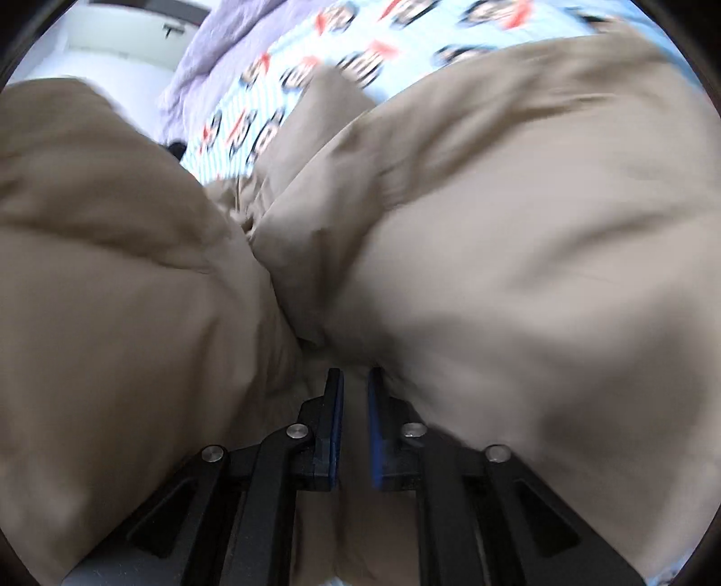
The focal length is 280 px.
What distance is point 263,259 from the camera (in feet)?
0.42

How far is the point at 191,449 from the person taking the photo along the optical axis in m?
0.07

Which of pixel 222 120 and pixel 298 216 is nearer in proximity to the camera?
pixel 298 216

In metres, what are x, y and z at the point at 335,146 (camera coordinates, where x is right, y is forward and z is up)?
(-0.007, 0.104, 0.069)

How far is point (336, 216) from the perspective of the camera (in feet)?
0.37

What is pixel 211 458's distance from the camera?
0.07m

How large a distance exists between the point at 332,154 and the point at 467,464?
12.4cm

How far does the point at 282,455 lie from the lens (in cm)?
6.8

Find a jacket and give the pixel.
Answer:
[495, 252]

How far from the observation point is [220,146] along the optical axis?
34.1 cm

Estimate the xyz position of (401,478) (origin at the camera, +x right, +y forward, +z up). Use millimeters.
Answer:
(13, 64, -46)

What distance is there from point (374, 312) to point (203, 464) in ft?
0.27

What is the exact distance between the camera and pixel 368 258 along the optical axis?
112 millimetres

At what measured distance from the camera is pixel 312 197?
0.11 m

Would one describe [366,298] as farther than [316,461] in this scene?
Yes

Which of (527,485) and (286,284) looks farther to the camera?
(286,284)

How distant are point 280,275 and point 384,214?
0.05m

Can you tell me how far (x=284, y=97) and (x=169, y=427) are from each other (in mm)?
347
